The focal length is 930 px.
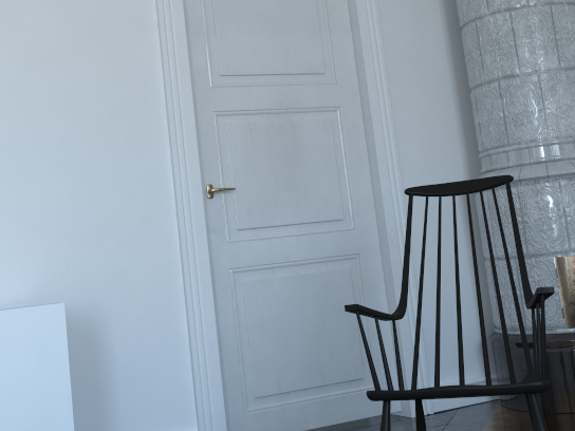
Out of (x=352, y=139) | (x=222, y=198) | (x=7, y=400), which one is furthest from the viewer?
(x=352, y=139)

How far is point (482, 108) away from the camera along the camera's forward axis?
14.7ft

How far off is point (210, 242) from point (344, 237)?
686mm

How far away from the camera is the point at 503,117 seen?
4381 mm

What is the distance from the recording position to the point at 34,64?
12.6 ft

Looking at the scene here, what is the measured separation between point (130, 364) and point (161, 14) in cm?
152

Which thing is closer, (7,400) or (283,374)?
(7,400)

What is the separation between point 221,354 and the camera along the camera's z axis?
4.17 meters

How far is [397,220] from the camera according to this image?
4.55 meters

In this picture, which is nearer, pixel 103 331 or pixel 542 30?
pixel 103 331

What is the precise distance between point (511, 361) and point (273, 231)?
1.53 metres

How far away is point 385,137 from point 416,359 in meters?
1.66

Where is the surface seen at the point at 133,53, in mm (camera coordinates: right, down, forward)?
(-680, -715, 4041)

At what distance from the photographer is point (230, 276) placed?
422cm

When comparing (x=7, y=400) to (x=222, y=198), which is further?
(x=222, y=198)

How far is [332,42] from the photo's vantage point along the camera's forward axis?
15.0 feet

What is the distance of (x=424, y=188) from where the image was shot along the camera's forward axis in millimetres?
3464

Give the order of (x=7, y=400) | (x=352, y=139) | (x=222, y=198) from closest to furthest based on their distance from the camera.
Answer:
(x=7, y=400) < (x=222, y=198) < (x=352, y=139)

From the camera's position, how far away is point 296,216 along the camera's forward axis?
4.39 m

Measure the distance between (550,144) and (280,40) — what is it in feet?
4.39

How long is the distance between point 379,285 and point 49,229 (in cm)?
163

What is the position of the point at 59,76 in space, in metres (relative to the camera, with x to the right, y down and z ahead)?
(-0.97, -0.59, 3.88)

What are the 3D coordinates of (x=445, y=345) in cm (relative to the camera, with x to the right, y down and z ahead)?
(76, 62, 464)
